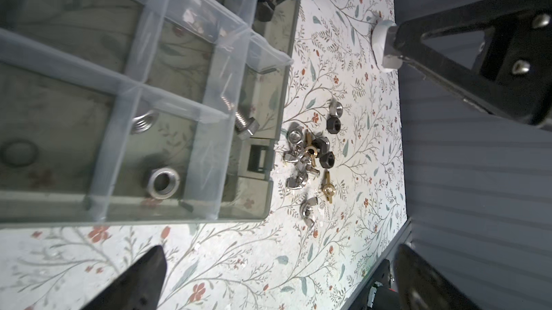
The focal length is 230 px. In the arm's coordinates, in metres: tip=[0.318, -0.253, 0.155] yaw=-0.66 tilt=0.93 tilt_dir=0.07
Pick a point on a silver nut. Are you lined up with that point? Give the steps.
Silver nut: pixel (163, 182)
Where the gripper would land if lowered straight down: (180, 215)
Gap right in the picture ≈ 0.002 m
Gap up in the picture ≈ 0.017 m
Picture right, in the arm's axes = (cos(yaw), sin(yaw)) = (cos(-0.66), sin(-0.66)) = (0.790, -0.613)
Picture up, in the arm's axes = (-sin(yaw), cos(yaw)) = (0.613, 0.790)
Move = gap right · picture right + gap up · picture up = 0.002 · (0.790, -0.613) + 0.017 · (0.613, 0.790) = (0.012, 0.012) m
New position = tip + move = (0.318, -0.253) + (0.012, 0.012) = (0.330, -0.241) m
Distance to move = √(0.012² + 0.012²) = 0.017 m
Lined up (within 0.02 m)? 0.017 < 0.02, so yes
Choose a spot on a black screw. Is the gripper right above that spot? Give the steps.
Black screw: pixel (266, 6)
Where the gripper would land if lowered straight down: (180, 215)
Gap right in the picture ≈ 0.093 m
Gap up in the picture ≈ 0.190 m
Picture right, in the arm's axes = (cos(yaw), sin(yaw)) = (cos(-0.66), sin(-0.66)) = (0.790, -0.613)
Picture up, in the arm's axes = (-sin(yaw), cos(yaw)) = (0.613, 0.790)
Move = gap right · picture right + gap up · picture up = 0.093 · (0.790, -0.613) + 0.190 · (0.613, 0.790) = (0.190, 0.093) m
New position = tip + move = (0.318, -0.253) + (0.190, 0.093) = (0.508, -0.160) m
Distance to move = √(0.190² + 0.093²) = 0.212 m
Lined up (within 0.02 m)? 0.212 ≥ 0.02, so no
